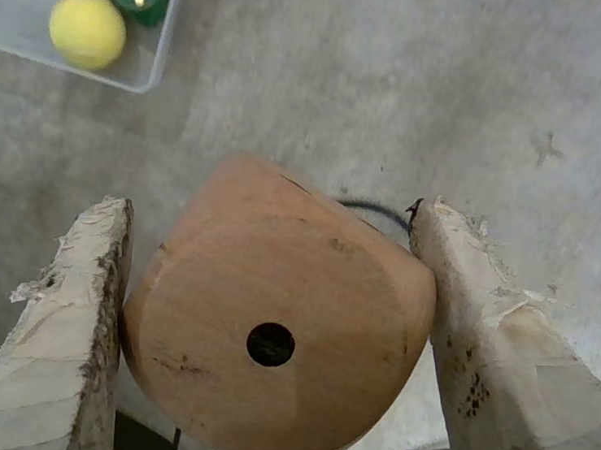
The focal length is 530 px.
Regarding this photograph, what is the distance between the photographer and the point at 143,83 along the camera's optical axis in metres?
0.485

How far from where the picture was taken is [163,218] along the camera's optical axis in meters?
0.513

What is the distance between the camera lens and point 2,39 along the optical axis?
0.475 meters

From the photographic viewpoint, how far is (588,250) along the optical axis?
0.555 meters

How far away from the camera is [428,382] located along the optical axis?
559mm

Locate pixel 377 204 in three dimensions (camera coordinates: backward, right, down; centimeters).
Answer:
(-52.8, 7.2, -1.9)

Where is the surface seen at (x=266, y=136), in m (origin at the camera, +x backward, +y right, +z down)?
(-0.510, -0.035, -0.084)

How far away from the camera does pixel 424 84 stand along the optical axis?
0.515 metres

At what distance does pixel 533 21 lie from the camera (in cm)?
51.7

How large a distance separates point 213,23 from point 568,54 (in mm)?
327

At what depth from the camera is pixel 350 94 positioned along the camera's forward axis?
51.1cm

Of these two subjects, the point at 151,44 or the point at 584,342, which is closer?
the point at 151,44

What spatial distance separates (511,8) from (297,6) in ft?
0.637

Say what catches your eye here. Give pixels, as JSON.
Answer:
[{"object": "tan die", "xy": [275, 318]}]

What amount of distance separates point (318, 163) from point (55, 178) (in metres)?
0.260

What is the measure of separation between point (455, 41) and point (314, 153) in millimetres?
162
